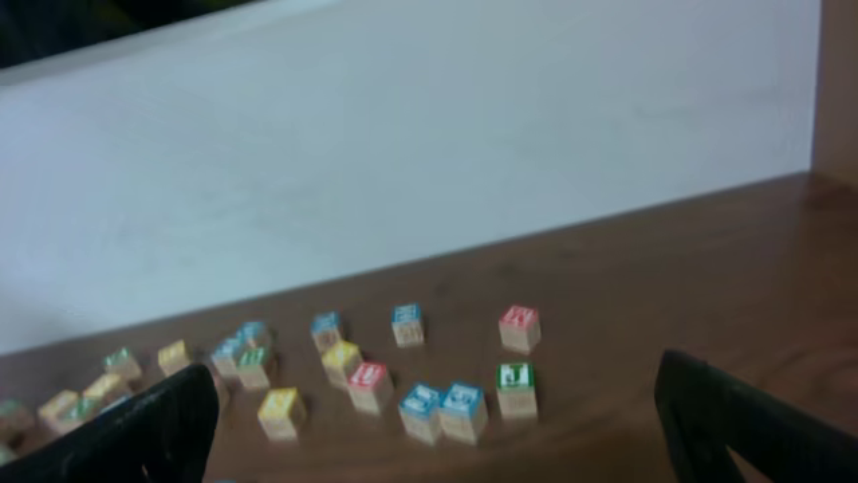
(1) I'm curious how wide the yellow-faced cube at x=282, y=415 is. [mm] No need to be exact. Just the number.
Solution: 41
